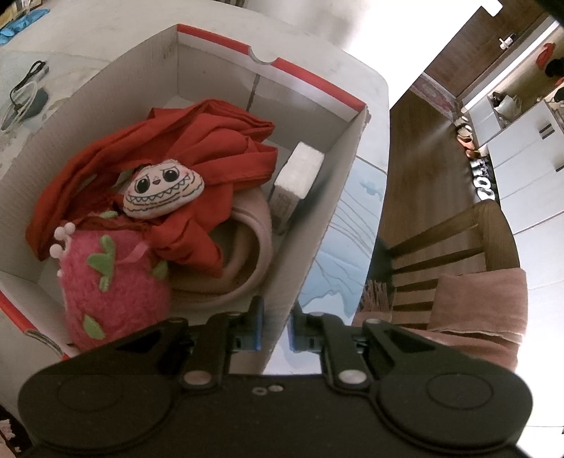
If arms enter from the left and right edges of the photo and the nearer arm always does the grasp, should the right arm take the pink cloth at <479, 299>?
yes
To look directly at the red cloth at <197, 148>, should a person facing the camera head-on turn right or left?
right
